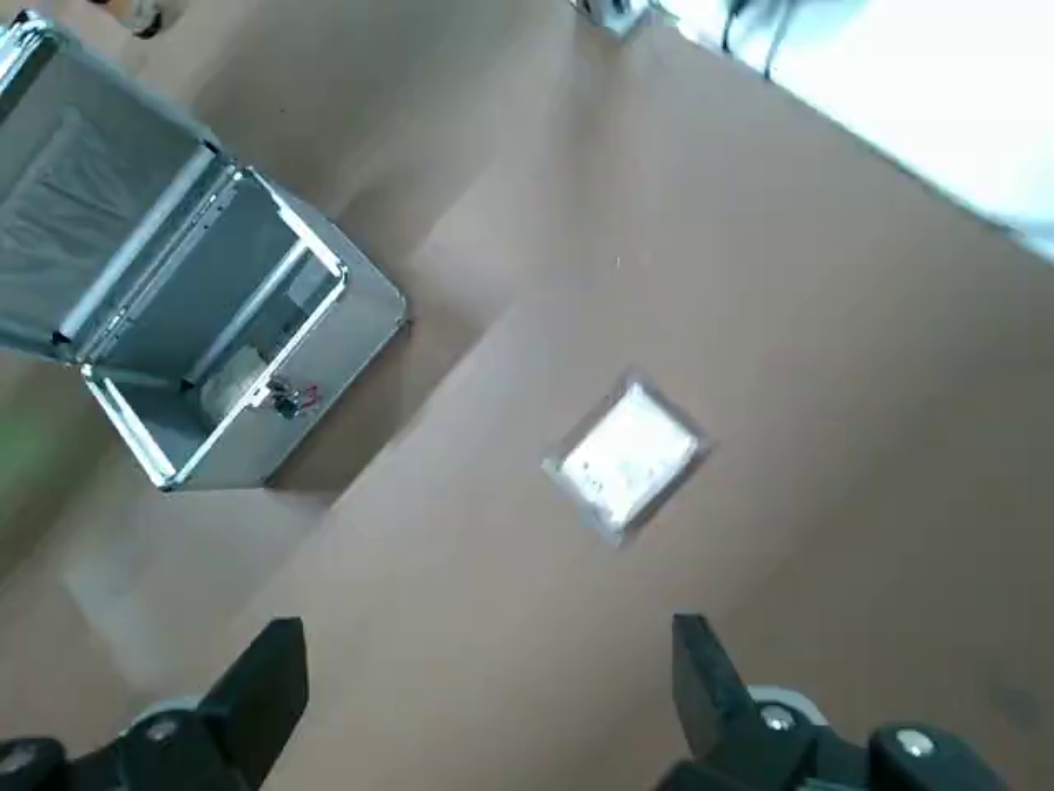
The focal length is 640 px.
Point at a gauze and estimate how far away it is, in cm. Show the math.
Location: (626, 454)
Edges: (582, 501), (676, 407)
Apparent span = √((676 - 582)² + (501 - 407)²) = 133 px
True span ≈ 11.3 cm
Distance = focal length · true span / apparent span = 640 · 11.3 / 133 = 54.4 cm
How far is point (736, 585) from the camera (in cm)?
50.6
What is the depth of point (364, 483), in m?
0.615
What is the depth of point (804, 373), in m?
0.506
